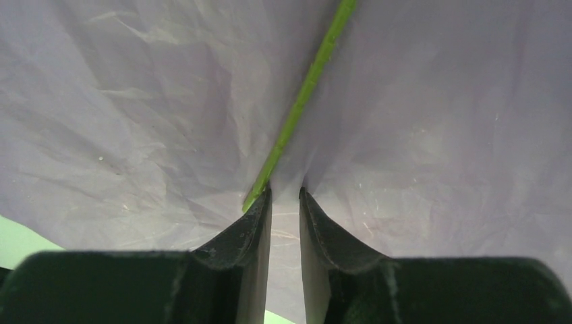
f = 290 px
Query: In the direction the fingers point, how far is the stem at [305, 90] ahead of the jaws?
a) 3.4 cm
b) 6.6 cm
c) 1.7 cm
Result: c)
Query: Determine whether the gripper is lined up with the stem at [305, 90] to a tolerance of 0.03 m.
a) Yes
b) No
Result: b)
